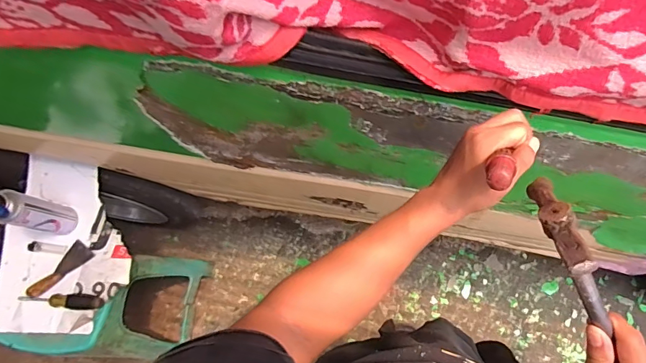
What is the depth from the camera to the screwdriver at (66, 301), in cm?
93.5
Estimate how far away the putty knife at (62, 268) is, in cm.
95.0
